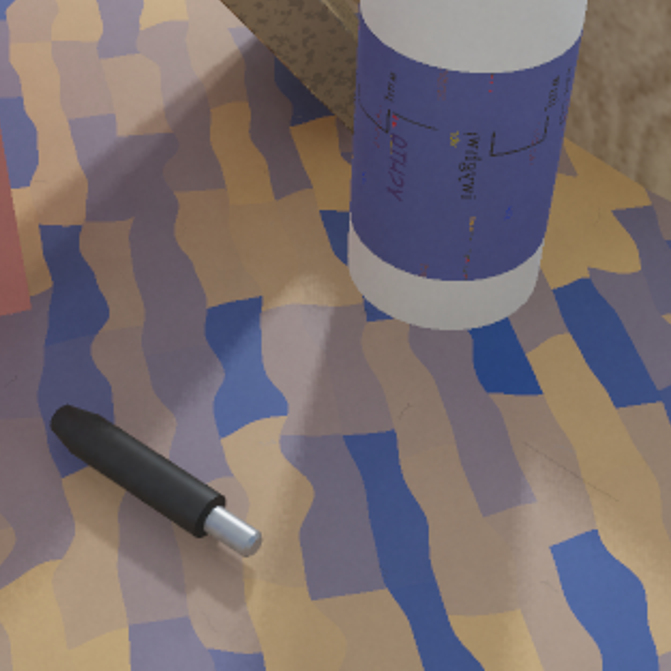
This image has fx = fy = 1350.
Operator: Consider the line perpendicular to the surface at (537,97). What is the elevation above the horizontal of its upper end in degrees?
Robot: 0°.
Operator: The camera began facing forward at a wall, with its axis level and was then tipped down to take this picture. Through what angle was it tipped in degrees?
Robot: 46°.
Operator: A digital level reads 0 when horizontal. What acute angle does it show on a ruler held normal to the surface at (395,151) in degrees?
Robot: 0°.
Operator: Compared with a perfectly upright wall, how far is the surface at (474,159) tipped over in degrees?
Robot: 0°.
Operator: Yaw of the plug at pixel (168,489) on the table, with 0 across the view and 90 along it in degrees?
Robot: 37°.
